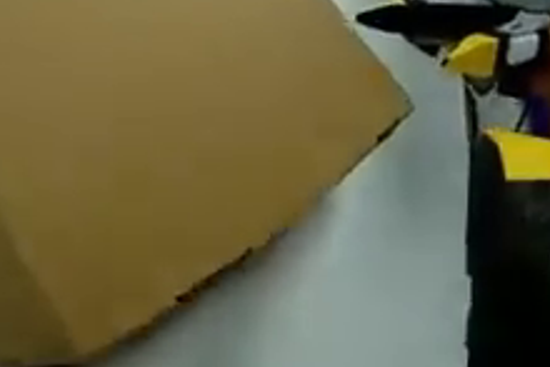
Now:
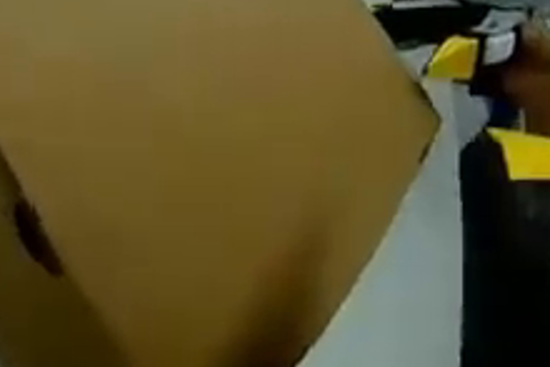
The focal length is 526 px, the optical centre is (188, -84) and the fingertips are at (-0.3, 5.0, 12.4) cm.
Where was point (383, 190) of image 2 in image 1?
[331, 154]
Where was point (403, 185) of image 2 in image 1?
[359, 155]
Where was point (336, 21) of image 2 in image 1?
[295, 7]
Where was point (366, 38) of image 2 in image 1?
[327, 25]
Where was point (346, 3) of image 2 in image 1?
out of view
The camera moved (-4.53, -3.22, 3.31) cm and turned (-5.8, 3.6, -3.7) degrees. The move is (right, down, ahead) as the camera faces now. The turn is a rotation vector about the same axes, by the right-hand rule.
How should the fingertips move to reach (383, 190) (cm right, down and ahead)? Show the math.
Match in image 1: (331, 154)
Lens distortion: too large to triangulate
Estimated depth ~ 21.9 cm
Right of the camera ~ 9.5 cm
Down from the camera ~ 13.4 cm
Offset = (right, down, depth) - fingertips = (9.5, 13.4, 21.9) - (-0.3, 5.0, 12.4) = (9.8, 8.4, 9.5) cm
Between the fingers? no
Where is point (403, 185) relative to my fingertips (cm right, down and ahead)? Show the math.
Match in image 1: (359, 155)
Lens distortion: too large to triangulate
Estimated depth ~ 23.7 cm
Right of the camera ~ 11.5 cm
Down from the camera ~ 14.4 cm
Offset = (right, down, depth) - fingertips = (11.5, 14.4, 23.7) - (-0.3, 5.0, 12.4) = (11.8, 9.4, 11.3) cm
Between the fingers? no
